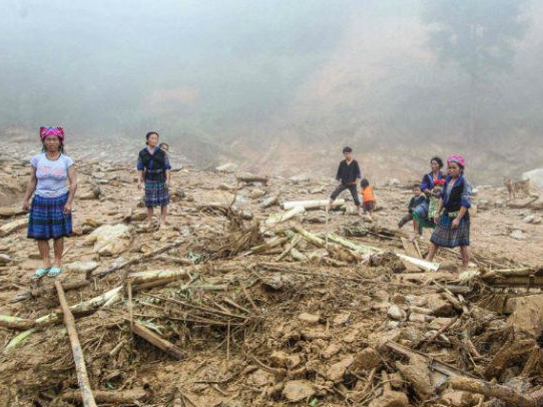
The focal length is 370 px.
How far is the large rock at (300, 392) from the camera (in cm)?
252.9
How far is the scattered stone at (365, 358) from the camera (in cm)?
262.1
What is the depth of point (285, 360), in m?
2.846
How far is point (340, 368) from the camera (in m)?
2.646
